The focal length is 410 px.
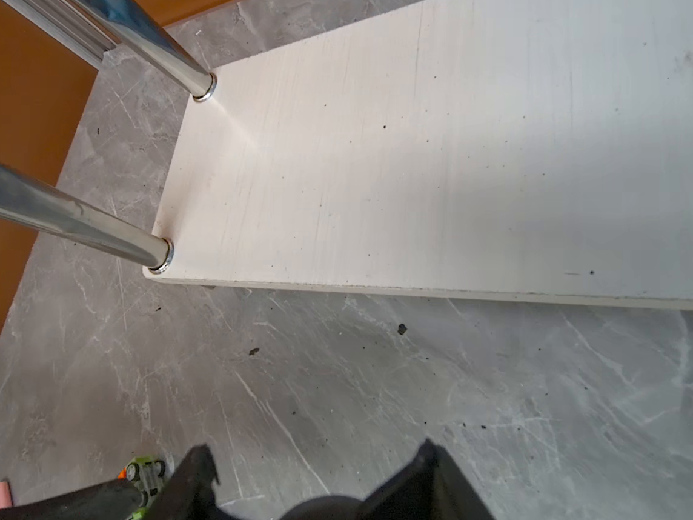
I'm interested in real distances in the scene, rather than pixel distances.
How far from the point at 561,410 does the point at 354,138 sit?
20.0cm

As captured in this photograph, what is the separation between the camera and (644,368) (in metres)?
0.24

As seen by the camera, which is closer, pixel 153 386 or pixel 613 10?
pixel 613 10

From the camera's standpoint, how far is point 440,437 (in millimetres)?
270

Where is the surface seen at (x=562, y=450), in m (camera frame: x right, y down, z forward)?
(0.118, 0.098, 0.242)

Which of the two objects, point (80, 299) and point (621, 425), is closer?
point (621, 425)

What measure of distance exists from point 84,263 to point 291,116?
1.195ft

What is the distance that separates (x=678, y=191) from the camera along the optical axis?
0.19 meters

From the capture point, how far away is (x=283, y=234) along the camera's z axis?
11.25 inches

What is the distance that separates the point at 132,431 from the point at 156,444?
0.04m

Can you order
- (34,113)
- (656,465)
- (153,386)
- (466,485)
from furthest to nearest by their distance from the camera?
1. (34,113)
2. (153,386)
3. (656,465)
4. (466,485)

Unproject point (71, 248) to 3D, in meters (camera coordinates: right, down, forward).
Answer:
(-0.373, -0.015, 0.525)

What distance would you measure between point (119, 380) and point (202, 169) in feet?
0.76

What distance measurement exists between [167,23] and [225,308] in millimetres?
500

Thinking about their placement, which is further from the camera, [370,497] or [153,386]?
[153,386]

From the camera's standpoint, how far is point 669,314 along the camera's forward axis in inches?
9.34

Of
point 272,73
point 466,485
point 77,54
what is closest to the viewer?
point 466,485

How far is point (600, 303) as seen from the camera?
0.668 feet

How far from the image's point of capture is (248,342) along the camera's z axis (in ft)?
1.17

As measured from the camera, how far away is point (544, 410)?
250mm

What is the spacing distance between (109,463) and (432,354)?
32.8 cm

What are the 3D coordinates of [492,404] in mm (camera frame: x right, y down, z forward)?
(88, 82, 262)

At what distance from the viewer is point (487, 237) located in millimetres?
223
